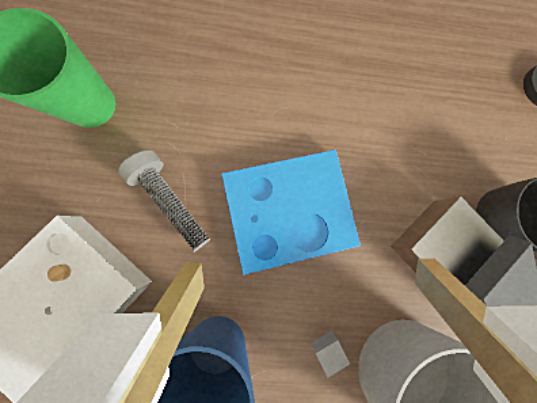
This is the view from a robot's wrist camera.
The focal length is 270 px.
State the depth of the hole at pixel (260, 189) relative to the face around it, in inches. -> 0.2
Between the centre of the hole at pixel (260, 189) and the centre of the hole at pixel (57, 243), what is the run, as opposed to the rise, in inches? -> 7.3
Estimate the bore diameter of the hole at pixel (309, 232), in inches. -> 1.5
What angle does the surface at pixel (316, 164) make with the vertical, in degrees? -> 90
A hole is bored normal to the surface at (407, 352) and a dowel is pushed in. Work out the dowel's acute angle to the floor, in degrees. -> 4
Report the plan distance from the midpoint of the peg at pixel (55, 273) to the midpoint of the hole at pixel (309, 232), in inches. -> 8.8
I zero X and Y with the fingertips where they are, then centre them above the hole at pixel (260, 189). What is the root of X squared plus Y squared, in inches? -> 2.4
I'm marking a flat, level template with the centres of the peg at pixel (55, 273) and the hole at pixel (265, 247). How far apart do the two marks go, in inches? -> 7.0
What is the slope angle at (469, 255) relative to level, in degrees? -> 0
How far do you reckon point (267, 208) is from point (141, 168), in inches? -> 4.9
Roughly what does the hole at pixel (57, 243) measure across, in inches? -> 0.7
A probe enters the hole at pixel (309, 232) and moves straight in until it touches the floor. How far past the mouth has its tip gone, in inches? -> 0.2
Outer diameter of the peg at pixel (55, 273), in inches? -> 0.5
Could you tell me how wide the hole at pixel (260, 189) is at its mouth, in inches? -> 1.0
